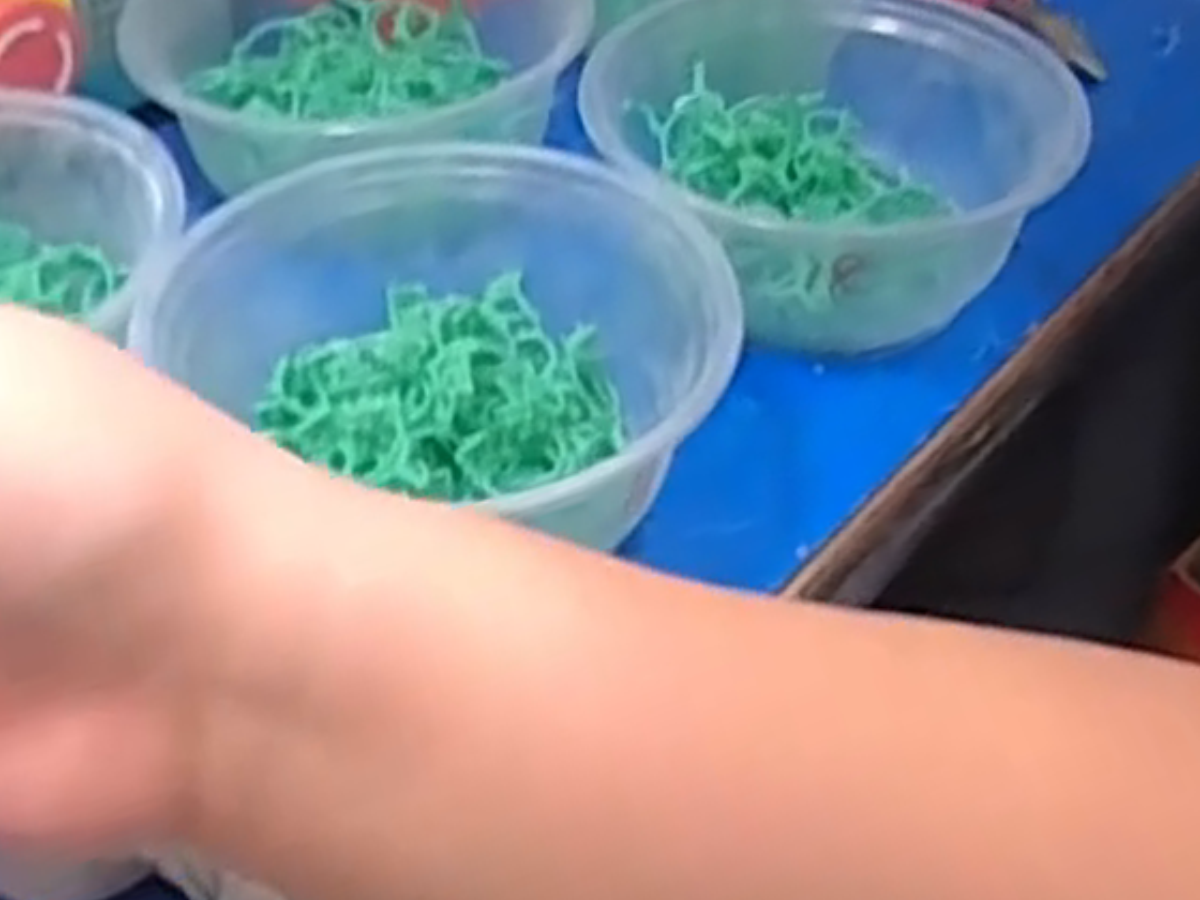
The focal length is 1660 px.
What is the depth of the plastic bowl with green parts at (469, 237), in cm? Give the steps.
Edge pixels: (193, 225), (710, 415)
True size ≈ 13.5 cm
Size in the image = √((710 - 193)² + (415 - 225)²) = 551 px
Distance = focal length × true size / size in the image = 1660 × 13.5 / 551 = 40.7 cm
